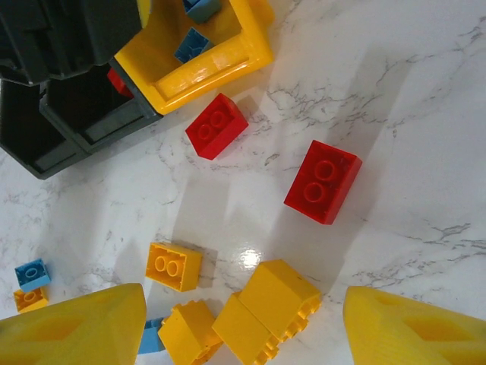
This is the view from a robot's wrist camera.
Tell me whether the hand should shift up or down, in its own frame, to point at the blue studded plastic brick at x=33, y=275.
down
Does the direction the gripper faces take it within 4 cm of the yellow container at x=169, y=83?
Nope
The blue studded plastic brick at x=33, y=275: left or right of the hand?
left
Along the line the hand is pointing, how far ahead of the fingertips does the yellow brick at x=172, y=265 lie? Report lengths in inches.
5.4
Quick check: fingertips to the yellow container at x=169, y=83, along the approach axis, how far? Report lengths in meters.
0.202
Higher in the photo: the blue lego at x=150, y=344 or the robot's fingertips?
The robot's fingertips
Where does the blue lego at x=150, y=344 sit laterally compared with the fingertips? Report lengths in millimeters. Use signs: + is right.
-78
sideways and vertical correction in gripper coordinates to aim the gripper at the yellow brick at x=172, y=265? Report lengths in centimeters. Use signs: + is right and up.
[-6.4, -10.2]
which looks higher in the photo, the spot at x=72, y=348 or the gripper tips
The gripper tips
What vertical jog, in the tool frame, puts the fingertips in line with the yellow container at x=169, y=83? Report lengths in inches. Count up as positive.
1.7
